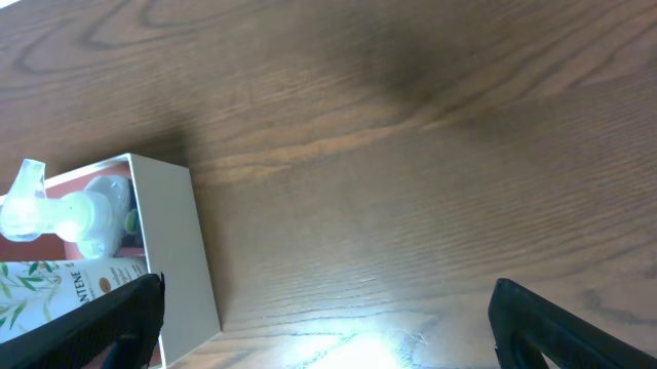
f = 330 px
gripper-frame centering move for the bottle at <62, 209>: Left by 197 mm and down by 49 mm.
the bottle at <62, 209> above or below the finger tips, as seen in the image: Above.
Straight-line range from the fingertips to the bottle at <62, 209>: 248 mm.
